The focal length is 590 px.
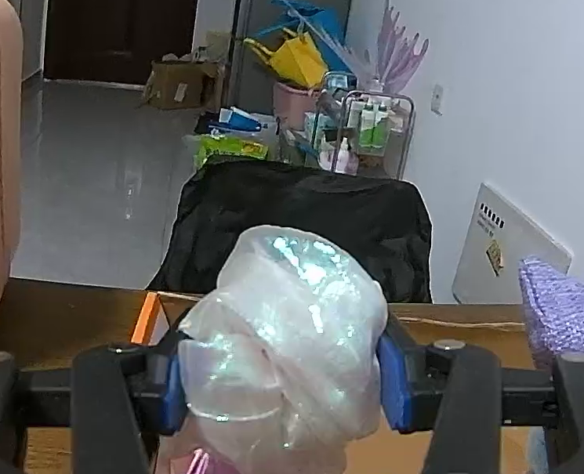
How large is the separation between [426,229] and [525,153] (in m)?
0.37

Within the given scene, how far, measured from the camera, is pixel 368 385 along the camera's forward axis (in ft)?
0.41

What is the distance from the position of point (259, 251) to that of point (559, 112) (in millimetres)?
1216

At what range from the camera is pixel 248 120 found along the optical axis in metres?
2.80

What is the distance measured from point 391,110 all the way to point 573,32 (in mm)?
813

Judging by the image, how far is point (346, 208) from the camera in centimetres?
116.0

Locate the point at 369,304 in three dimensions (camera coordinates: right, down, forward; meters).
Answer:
(0.018, 0.015, 0.132)

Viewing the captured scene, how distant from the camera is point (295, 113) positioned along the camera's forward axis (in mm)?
2540

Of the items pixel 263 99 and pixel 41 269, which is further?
pixel 263 99

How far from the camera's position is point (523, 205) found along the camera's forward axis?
4.254 ft

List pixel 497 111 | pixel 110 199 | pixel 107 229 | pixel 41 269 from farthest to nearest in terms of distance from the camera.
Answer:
pixel 110 199
pixel 107 229
pixel 41 269
pixel 497 111

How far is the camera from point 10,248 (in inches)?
15.80

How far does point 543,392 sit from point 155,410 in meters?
0.07

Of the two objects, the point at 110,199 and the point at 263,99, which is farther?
the point at 263,99

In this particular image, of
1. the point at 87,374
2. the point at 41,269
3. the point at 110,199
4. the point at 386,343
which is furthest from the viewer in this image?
the point at 110,199

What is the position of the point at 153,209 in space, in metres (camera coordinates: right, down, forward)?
(-0.603, -0.114, 2.507)

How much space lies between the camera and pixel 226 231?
3.778 ft

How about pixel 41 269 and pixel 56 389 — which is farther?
pixel 41 269

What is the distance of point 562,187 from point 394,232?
1.248ft

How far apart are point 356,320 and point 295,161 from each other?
2.33 meters

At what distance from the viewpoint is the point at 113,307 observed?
0.45 metres

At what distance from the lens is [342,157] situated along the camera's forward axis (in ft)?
6.49

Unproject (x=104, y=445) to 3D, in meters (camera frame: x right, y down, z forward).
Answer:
(-0.025, 0.029, 0.073)
